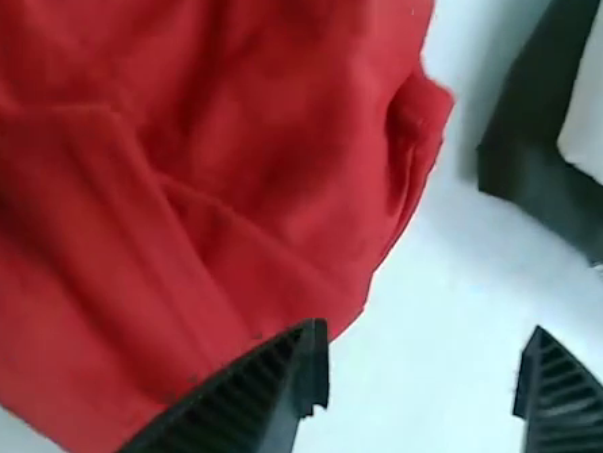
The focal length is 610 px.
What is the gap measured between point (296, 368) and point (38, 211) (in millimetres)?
108

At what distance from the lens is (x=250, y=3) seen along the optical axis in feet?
0.70

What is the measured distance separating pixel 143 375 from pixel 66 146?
0.07 metres

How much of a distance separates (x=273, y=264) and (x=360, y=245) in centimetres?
3.1

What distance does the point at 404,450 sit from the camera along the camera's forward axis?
0.22 metres

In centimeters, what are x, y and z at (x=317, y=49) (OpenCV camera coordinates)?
(0.5, -5.9, 20.7)

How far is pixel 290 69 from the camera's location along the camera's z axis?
20.9 centimetres

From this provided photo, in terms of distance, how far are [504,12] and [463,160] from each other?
7.0 centimetres

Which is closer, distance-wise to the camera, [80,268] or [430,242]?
[80,268]

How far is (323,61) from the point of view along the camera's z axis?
20.6 centimetres

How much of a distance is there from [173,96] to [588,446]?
0.555 ft

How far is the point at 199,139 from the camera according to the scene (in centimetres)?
20.8

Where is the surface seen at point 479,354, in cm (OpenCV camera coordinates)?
(7.1, 5.1, 23.5)

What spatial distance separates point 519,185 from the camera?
0.22 m

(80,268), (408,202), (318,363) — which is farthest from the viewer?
(408,202)

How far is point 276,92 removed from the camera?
0.21 m

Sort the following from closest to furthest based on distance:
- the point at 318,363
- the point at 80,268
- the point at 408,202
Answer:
the point at 318,363 < the point at 80,268 < the point at 408,202

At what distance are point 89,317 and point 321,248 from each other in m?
0.07

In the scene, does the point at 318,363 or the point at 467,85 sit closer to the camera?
the point at 318,363

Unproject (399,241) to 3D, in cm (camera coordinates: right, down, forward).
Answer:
(3.8, 0.6, 23.2)

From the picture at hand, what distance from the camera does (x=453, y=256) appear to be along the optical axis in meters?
0.24

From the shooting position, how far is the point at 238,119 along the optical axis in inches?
8.22
